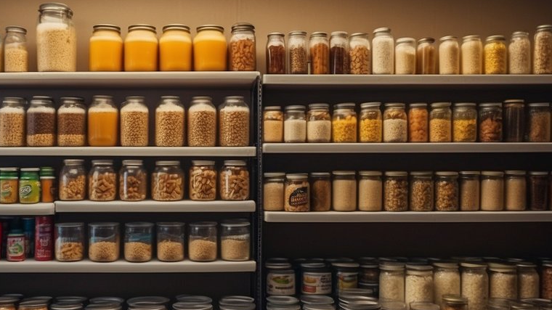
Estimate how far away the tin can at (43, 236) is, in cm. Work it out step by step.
Edges: (44, 215), (43, 261)
Real span ≈ 18.9 cm
Span in pixels = √((44 − 43)² + (261 − 215)²) = 46 px
Focal length ≈ 460 px
Distance = focal length × real span ÷ span in pixels = 460 × 18.9 ÷ 46 = 189.0 cm
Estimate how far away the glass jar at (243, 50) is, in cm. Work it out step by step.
Edges: (242, 22), (242, 71)
Real span ≈ 20.1 cm
Span in pixels = 71 − 22 = 49 px
Distance = focal length × real span ÷ span in pixels = 460 × 20.1 ÷ 49 = 188.7 cm
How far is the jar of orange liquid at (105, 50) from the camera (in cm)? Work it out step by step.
Edges: (105, 24), (105, 71)
Real span ≈ 19.8 cm
Span in pixels = 71 − 24 = 47 px
Distance = focal length × real span ÷ span in pixels = 460 × 19.8 ÷ 47 = 193.8 cm
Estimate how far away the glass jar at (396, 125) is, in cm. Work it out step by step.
Edges: (395, 103), (395, 142)
Real span ≈ 16.4 cm
Span in pixels = 142 − 103 = 39 px
Distance = focal length × real span ÷ span in pixels = 460 × 16.4 ÷ 39 = 193.4 cm
